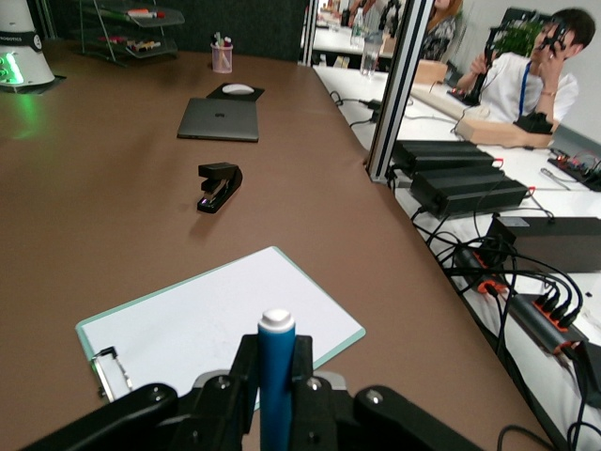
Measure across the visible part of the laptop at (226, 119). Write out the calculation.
Real size ≈ 21.0 cm
Opposite edges: (182, 117), (256, 121)
Size in the image = √((256 - 182)² + (121 - 117)²) = 74 px
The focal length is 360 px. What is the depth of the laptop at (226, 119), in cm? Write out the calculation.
Depth = focal length · real size / size in the image = 360 · 21.0 / 74 = 102.2 cm
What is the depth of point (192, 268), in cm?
56.0
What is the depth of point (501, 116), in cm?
160.8
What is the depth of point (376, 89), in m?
1.60
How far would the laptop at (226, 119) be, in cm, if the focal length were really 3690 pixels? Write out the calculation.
Depth = focal length · real size / size in the image = 3690 · 21.0 / 74 = 1047.2 cm
